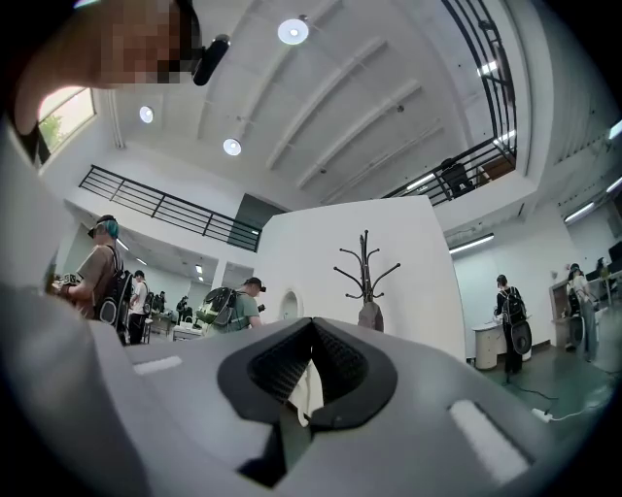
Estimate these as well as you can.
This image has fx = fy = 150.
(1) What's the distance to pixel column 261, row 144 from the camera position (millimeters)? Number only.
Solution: 4018
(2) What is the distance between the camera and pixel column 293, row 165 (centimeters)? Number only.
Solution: 486.9
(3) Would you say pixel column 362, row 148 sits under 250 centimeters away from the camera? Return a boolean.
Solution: False
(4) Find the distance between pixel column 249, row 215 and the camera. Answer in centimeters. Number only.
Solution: 441.8
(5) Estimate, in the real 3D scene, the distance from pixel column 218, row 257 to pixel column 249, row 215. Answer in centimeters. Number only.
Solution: 171.9
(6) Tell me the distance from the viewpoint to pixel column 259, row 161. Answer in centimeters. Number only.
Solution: 460.6
